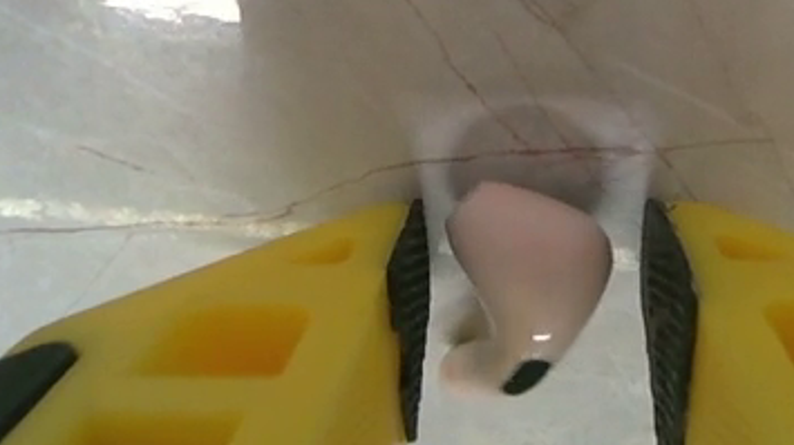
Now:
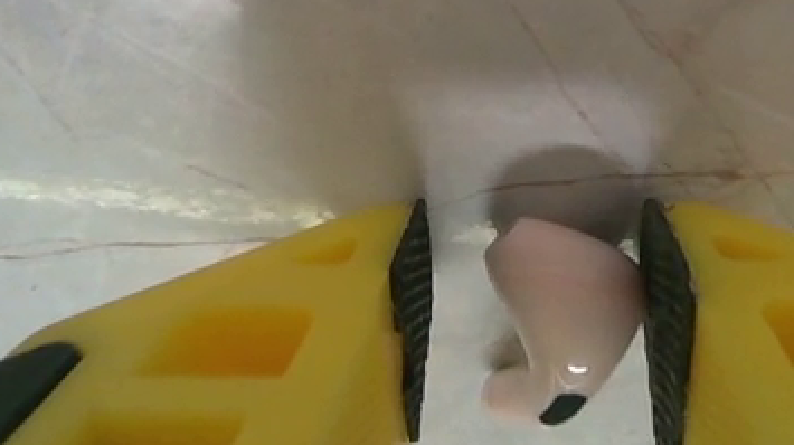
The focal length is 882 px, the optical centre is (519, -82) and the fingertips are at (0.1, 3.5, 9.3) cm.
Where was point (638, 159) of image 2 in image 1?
[533, 135]
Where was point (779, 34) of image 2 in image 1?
[663, 2]
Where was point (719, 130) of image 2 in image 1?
[612, 104]
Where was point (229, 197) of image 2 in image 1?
[126, 180]
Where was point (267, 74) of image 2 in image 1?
[155, 51]
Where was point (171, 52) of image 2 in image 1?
[56, 30]
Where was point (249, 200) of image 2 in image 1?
[147, 182]
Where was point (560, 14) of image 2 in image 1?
out of view
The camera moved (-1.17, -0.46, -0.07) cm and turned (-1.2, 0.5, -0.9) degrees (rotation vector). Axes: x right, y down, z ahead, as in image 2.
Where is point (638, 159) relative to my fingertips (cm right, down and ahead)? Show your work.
Same point in image 1: (533, 135)
Lens distortion: small
Corrected for the turn = (533, 135) rotated by (1.2, -0.5, 0.9) degrees = (522, 116)
Parallax in x = 522 - 638 = -116 px
Pixels from centre = 522 - 519 = 3 px
Depth = (focal length * move right - pixels from centre * move ahead) / parallax = (882 * (-1.17) - 3 * (-0.07)) / (-116) = (-1031.94 - (-0.21)) / (-116) = -1031.73 / (-116) = 8.9 cm
Right of the camera = (x - centre x) * depth / focal length = (638 - 519) * 8.9 / 882 = 1.2 cm
Down from the camera = (y - centre y) * depth / focal length = (159 - (-82)) * 8.9 / 882 = 2.4 cm
From the fingertips = (right, down, depth) - fingertips = (1.2, 2.4, 8.9) - (0.1, 3.5, 9.3) = (1.1, -1.1, -0.4) cm
Between the fingers? maybe
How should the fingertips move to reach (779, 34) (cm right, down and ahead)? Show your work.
Same point in image 1: (663, 2)
Lens distortion: small
Corrected for the turn = (663, 2) rotated by (1.2, -0.5, 0.9) degrees = (654, -15)
Parallax in x = 654 - 779 = -125 px
Pixels from centre = 654 - 519 = 135 px
Depth = (focal length * move right - pixels from centre * move ahead) / parallax = (882 * (-1.17) - 135 * (-0.07)) / (-125) = (-1031.94 - (-9.45)) / (-125) = -1022.49 / (-125) = 8.2 cm
Right of the camera = (x - centre x) * depth / focal length = (779 - 519) * 8.2 / 882 = 2.4 cm
Down from the camera = (y - centre y) * depth / focal length = (34 - (-82)) * 8.2 / 882 = 1.1 cm
From the fingertips = (right, down, depth) - fingertips = (2.4, 1.1, 8.2) - (0.1, 3.5, 9.3) = (2.3, -2.4, -1.1) cm
Between the fingers? no
